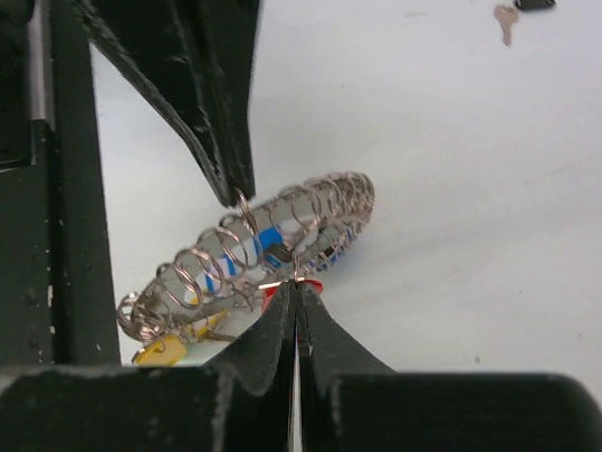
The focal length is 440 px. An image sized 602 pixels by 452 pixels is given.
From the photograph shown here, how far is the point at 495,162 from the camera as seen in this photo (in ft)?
1.264

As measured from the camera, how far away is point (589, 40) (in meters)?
0.457

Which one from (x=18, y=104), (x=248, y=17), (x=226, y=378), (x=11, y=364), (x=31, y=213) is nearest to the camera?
(x=226, y=378)

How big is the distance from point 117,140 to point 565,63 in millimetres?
435

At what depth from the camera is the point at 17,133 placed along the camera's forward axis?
0.343m

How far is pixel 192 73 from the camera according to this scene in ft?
0.393

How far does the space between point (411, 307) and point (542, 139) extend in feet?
0.691

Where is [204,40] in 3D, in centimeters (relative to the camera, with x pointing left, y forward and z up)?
(2.5, 11.5, 4.8)

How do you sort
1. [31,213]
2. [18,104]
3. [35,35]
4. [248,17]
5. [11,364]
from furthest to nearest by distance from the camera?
1. [35,35]
2. [18,104]
3. [31,213]
4. [11,364]
5. [248,17]

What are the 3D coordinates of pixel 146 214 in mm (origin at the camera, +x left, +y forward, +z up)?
(119, 336, 9)

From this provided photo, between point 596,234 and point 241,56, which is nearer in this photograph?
point 241,56

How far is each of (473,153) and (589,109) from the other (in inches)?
5.48

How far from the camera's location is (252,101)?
38.5cm

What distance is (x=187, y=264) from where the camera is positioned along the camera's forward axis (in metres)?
0.175

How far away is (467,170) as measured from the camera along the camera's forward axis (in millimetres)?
379

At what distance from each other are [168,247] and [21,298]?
0.342ft

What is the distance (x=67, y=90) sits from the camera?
14.86 inches

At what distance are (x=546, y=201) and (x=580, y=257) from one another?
0.176 ft

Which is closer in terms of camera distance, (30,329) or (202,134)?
(202,134)

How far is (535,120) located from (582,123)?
0.047 meters

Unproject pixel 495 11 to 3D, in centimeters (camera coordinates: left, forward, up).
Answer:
(-20.3, 46.0, 22.3)

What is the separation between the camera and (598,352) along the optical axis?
326mm

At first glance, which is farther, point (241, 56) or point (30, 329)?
point (30, 329)
